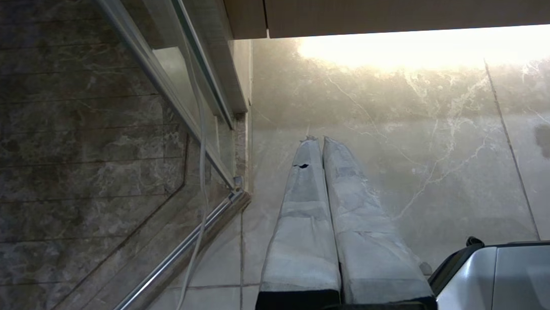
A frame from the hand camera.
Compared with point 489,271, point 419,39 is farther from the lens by 44cm.
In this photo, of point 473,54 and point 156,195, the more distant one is point 473,54.
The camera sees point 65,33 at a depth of 86cm.
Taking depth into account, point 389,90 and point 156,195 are 57cm apart.
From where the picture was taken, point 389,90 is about 76cm away.
